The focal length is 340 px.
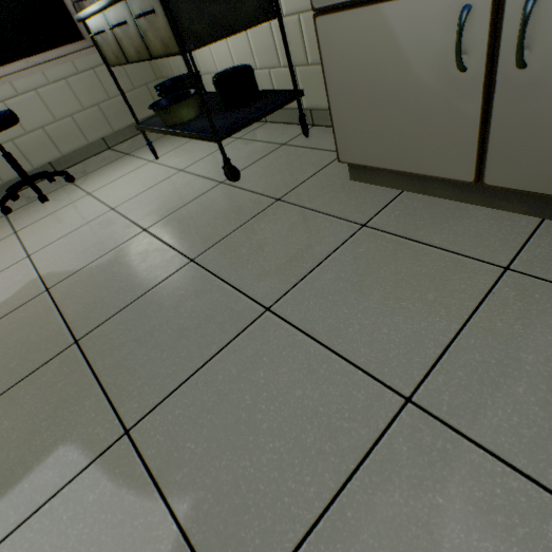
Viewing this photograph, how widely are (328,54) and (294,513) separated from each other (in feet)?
4.50

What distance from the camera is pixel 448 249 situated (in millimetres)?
1040

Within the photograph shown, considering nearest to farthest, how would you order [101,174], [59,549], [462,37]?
[59,549] → [462,37] → [101,174]

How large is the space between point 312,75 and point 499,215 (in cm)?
147

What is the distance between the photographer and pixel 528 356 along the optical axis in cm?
72

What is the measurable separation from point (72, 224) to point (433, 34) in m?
2.07

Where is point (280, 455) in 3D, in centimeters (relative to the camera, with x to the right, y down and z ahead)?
(1, 39, 73)

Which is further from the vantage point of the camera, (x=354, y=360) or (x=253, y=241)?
(x=253, y=241)

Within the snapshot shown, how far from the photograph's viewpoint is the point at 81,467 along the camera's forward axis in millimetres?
860

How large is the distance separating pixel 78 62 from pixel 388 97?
301 cm

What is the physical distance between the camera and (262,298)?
3.69 ft

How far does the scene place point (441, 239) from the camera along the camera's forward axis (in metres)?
1.08

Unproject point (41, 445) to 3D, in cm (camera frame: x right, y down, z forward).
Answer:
(-62, 46, 94)

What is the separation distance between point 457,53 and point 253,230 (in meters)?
0.91

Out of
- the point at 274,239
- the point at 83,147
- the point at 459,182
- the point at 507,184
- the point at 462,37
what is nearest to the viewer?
the point at 462,37

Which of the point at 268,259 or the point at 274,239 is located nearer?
the point at 268,259

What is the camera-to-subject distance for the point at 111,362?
111 centimetres

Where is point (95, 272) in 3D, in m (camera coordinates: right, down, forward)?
(-0.81, -0.01, 1.58)

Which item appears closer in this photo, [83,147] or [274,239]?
[274,239]

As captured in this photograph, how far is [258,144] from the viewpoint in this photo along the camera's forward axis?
2279 millimetres

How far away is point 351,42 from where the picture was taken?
1.11 meters

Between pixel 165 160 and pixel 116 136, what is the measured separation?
114 centimetres

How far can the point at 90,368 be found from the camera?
1.11m
